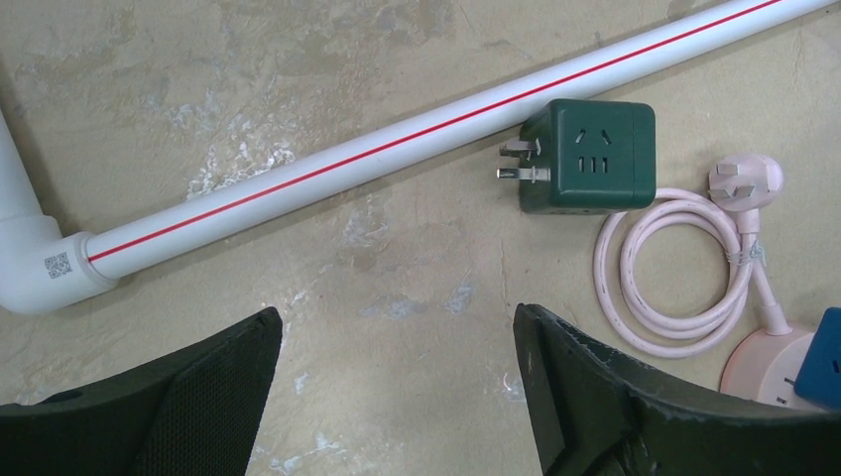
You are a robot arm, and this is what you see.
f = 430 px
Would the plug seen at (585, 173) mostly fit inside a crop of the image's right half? Yes.
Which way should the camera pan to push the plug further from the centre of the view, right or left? Left.
